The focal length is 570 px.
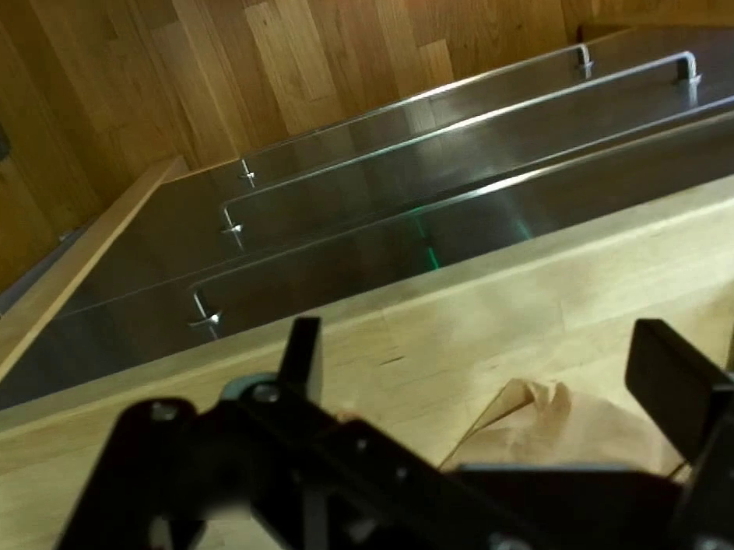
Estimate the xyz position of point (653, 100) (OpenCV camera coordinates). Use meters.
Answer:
(0.271, -0.165, 0.542)

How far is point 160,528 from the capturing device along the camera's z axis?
0.080m

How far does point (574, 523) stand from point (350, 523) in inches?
1.45

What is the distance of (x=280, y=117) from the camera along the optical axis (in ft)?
3.693

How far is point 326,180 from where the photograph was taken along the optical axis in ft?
2.009

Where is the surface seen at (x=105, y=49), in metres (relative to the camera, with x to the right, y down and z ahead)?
(-0.480, -0.414, 1.051)

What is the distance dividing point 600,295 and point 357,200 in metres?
0.284

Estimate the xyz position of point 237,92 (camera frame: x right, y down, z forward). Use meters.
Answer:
(-0.248, -0.351, 1.099)

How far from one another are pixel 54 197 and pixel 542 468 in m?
1.265

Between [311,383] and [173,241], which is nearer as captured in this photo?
[311,383]

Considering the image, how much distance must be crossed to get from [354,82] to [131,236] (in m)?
0.590

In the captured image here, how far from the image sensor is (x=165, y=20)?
3.401 feet

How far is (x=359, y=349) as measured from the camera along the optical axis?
285 mm

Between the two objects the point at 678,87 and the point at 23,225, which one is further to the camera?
the point at 23,225

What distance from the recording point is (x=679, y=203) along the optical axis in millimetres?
285

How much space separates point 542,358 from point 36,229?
1178mm

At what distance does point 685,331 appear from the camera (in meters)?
0.302

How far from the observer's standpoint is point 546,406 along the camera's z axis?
0.993 ft

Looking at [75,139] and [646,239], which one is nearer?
[646,239]

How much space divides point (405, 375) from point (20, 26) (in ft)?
3.585

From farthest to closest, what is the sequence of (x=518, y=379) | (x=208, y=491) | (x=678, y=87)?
(x=678, y=87), (x=518, y=379), (x=208, y=491)

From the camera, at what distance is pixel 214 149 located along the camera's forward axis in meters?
1.140

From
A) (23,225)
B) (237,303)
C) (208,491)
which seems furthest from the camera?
(23,225)
